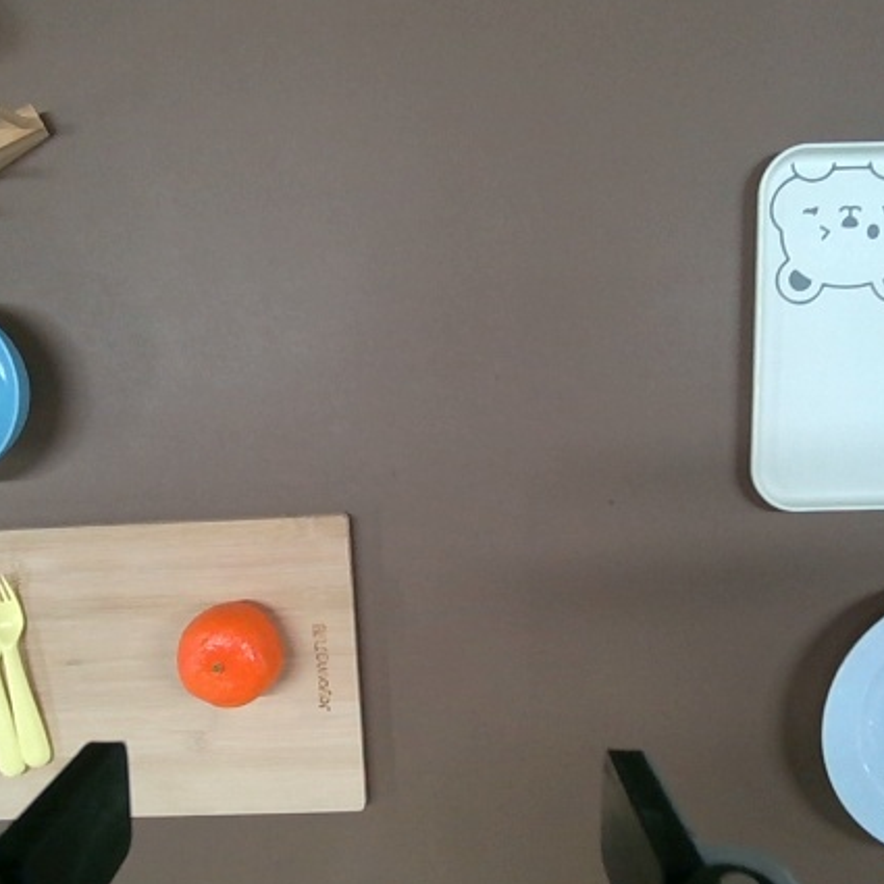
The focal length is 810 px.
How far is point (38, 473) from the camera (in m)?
0.626
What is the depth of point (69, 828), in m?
0.123
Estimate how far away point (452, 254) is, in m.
0.598
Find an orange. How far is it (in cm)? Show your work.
Location: (231, 654)
Opposite edges: (177, 655), (286, 655)
Size in the image = 286 - 177 = 109 px
Physical size ≈ 7.7 cm
Depth = focal length × physical size / size in the image = 810 × 7.7 / 109 = 57.2 cm
